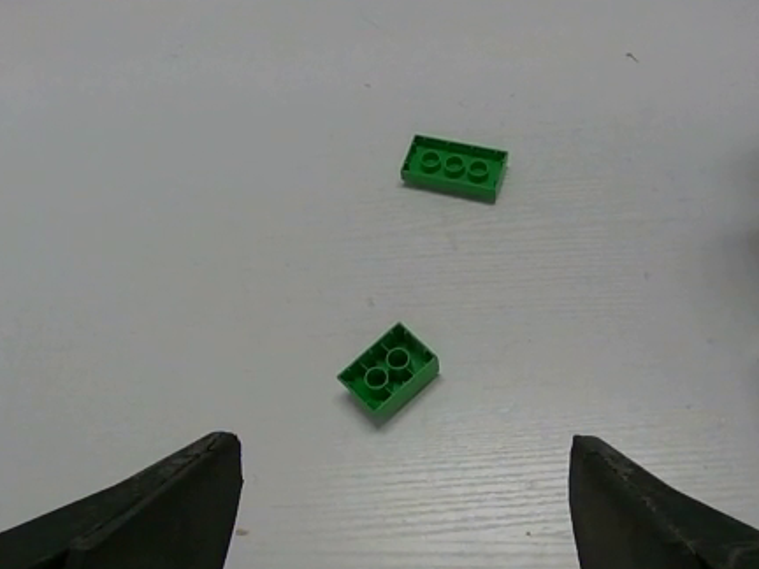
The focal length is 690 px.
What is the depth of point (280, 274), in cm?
43.6
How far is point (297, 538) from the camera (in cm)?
36.9
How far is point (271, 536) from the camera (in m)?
0.37
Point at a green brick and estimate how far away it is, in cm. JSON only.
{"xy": [441, 165], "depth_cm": 45.0}
